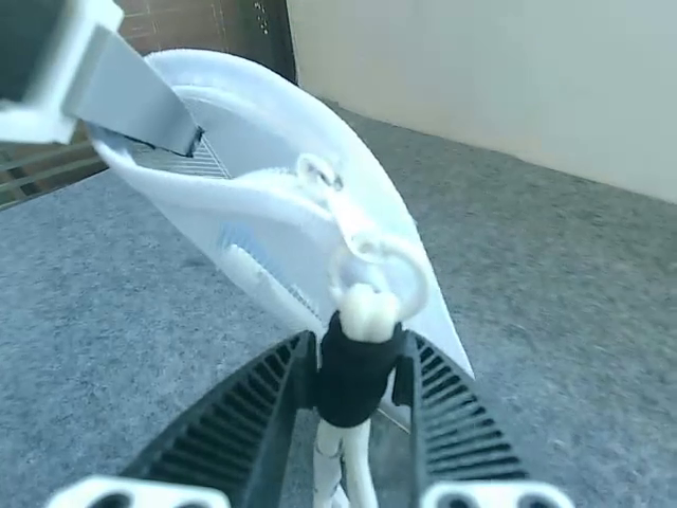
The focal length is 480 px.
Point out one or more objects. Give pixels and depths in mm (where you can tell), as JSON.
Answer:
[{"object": "pouch", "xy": [264, 148]}, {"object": "pale wall", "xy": [509, 74], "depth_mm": 485}]

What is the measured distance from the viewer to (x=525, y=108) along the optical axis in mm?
489

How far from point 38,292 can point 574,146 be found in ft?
1.645

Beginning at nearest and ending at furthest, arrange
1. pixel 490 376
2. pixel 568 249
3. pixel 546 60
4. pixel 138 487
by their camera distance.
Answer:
pixel 138 487 < pixel 490 376 < pixel 568 249 < pixel 546 60

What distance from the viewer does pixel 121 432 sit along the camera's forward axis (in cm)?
28.2

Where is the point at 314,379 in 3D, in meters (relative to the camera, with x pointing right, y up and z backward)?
(-0.009, -0.032, -0.123)

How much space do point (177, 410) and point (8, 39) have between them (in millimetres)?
239

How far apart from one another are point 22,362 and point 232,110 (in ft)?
0.932

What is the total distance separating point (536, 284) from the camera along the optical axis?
0.359 metres

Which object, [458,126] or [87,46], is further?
[458,126]

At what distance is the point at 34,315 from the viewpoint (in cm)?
36.8

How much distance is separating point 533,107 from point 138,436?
44.8 cm

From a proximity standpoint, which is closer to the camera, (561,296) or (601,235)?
(561,296)

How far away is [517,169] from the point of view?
50.7 cm

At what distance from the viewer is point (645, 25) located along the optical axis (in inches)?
14.89

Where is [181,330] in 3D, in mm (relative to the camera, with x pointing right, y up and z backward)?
(-121, -55, -341)

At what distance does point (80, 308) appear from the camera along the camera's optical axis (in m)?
0.369

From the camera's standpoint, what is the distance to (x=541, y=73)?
0.461 m
